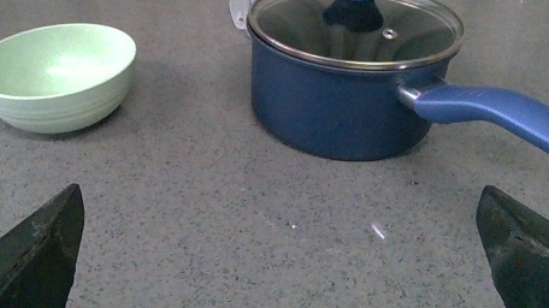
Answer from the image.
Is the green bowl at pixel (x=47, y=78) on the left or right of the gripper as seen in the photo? left
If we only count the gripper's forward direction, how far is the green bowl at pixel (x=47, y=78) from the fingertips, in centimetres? 32.1 cm
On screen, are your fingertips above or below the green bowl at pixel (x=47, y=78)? below
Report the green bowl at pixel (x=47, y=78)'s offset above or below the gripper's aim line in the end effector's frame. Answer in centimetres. down: 14.8 cm
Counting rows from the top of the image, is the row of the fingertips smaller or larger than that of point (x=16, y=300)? smaller
